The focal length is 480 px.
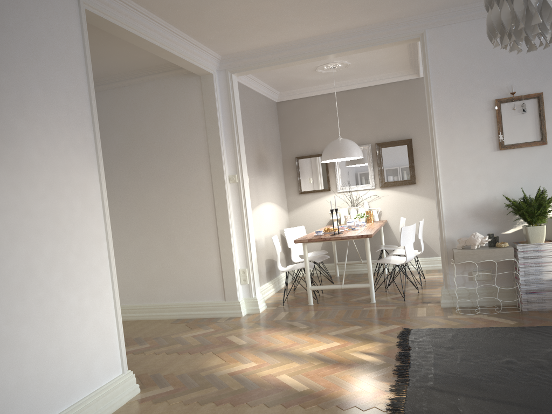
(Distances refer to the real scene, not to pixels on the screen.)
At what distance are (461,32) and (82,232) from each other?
3750mm

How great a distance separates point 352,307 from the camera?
16.5 ft

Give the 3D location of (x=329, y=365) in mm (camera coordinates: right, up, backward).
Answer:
(381, -1074, -3396)

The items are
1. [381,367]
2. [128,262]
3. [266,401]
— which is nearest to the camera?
[266,401]

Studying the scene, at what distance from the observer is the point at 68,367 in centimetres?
273

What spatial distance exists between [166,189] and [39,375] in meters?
3.02

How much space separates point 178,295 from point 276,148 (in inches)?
108

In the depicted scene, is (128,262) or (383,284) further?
(383,284)

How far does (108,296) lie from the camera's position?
3.13 meters

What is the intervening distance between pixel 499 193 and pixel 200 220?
303 cm

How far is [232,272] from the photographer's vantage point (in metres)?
5.15

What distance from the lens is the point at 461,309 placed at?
175 inches

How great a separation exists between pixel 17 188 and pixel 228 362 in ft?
6.59

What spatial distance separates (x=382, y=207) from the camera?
22.5ft

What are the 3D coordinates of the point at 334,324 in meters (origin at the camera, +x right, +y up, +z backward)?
(0.54, -1.02, -4.43)

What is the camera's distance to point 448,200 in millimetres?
4587

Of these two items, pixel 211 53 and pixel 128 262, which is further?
pixel 128 262

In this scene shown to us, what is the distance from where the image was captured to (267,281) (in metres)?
6.11

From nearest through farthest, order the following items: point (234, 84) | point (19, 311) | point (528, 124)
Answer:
point (19, 311), point (528, 124), point (234, 84)

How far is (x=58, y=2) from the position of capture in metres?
2.94

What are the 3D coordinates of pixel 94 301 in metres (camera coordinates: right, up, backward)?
(-1.14, -0.54, -3.00)

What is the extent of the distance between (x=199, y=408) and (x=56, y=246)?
1.29 metres

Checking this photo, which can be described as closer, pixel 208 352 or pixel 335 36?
pixel 208 352
